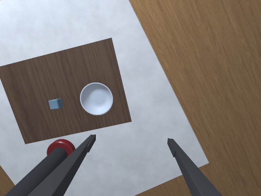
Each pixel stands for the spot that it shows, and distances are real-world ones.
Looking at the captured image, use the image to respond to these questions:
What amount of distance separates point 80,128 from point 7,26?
0.37 metres

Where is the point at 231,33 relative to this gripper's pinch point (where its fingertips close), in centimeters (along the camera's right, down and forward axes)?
(72.8, -50.9, 80.5)

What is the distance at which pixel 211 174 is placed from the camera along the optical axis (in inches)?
44.74

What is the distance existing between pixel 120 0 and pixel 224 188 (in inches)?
62.09

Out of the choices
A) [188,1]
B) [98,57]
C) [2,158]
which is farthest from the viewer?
[188,1]

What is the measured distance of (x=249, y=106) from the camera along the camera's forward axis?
3.388 feet

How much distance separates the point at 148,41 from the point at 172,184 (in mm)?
1249

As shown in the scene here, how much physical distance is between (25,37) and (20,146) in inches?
14.02

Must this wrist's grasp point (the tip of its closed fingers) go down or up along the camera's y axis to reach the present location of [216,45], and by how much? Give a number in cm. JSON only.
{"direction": "up", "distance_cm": 42.7}

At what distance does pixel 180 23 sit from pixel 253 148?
3.827ft

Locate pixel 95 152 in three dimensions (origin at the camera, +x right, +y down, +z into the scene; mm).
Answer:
(-118, 183, 446)

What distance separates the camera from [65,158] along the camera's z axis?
41.2 centimetres

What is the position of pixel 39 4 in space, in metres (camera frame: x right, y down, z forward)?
(-0.261, -0.268, 0.377)

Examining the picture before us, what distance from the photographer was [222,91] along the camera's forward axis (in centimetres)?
102.1

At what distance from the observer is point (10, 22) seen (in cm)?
38.7

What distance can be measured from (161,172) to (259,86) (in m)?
1.09

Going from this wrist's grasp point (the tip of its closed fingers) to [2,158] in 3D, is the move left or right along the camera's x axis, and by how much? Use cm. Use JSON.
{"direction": "left", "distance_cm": 45.1}

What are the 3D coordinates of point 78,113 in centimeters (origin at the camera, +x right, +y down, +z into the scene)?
(-16.8, 5.2, 42.6)

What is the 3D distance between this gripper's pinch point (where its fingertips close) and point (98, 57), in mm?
315

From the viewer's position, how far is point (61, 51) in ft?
1.30

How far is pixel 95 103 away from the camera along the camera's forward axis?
0.41 meters

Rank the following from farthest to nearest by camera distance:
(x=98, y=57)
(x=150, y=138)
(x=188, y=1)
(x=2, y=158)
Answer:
(x=188, y=1) > (x=2, y=158) > (x=150, y=138) > (x=98, y=57)

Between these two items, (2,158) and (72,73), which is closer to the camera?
(72,73)

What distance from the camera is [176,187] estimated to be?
116.8cm

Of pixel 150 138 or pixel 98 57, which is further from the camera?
pixel 150 138

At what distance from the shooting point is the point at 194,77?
1.01 metres
